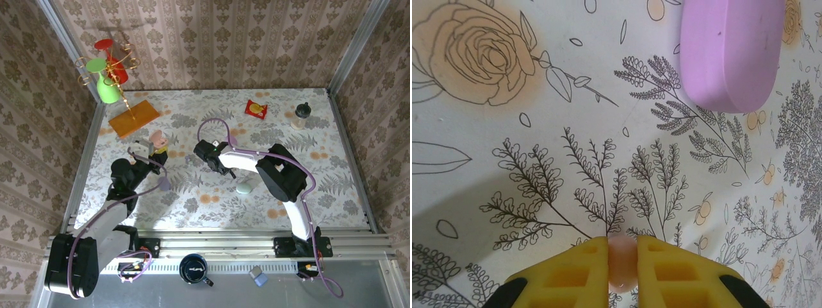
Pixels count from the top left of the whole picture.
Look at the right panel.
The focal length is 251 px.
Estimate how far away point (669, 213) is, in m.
0.118
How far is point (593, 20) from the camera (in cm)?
8.2
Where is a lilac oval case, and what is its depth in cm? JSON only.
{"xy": [730, 48], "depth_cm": 8.5}
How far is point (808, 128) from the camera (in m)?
0.194
